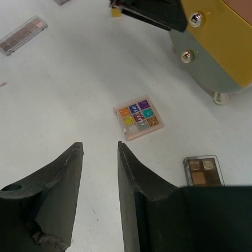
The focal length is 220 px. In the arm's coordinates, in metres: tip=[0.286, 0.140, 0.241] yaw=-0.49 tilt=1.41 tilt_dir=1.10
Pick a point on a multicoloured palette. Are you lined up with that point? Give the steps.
Multicoloured palette: pixel (138, 117)
Going straight down, the gripper lands at: (119, 206)
Offset right in the picture: about 0.037 m
Offset up in the picture: about 0.151 m
Picture right, in the arm's axes = (cos(yaw), sin(yaw)) = (cos(-0.49), sin(-0.49)) = (0.882, -0.471)
Picture up, in the arm's axes = (-sin(yaw), cos(yaw)) = (0.471, 0.882)
Move = offset right * picture right + offset up * picture up = 0.037 * (0.882, -0.471) + 0.151 * (0.471, 0.882) = (0.104, 0.116) m
Target = tip + move = (0.286, 0.140) + (0.104, 0.116) = (0.390, 0.256) m
Length of the move = sqrt(0.104^2 + 0.116^2) = 0.156 m
Lined up (within 0.02 m)? 0.156 >= 0.02, so no
